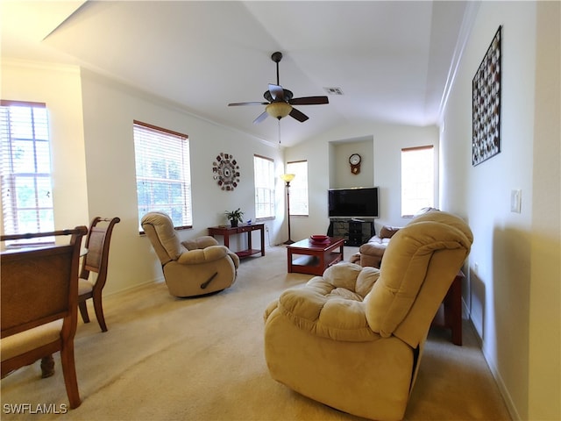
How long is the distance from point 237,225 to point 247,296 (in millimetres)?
1920

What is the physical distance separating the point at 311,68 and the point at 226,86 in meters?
1.24

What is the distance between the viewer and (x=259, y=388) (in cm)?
154

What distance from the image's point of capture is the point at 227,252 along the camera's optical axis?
10.5 feet

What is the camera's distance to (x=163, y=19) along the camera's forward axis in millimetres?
2414

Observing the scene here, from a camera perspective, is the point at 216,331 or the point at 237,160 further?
the point at 237,160

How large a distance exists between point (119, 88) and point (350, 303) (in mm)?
3651

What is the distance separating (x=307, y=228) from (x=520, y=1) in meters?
5.80

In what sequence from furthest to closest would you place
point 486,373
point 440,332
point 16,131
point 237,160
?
1. point 237,160
2. point 16,131
3. point 440,332
4. point 486,373

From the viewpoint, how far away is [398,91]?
12.5 ft

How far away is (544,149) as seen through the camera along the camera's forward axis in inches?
41.5

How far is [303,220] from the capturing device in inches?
271

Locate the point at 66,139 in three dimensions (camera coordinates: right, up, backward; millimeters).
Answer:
(-2426, 799, -2871)

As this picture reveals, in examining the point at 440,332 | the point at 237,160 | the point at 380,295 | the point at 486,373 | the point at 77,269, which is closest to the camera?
the point at 380,295

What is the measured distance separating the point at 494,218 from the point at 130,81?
13.0 feet

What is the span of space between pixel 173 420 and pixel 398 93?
453 centimetres

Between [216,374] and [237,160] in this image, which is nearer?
[216,374]

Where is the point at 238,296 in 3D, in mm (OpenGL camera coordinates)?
(-504, -1034, -3068)

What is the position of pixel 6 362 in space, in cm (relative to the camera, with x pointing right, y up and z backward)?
(-132, -74, -123)

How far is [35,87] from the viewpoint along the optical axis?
2752 mm

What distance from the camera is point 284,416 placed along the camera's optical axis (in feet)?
4.39

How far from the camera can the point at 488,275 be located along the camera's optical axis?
1817mm

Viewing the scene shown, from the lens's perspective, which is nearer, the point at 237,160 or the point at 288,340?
the point at 288,340
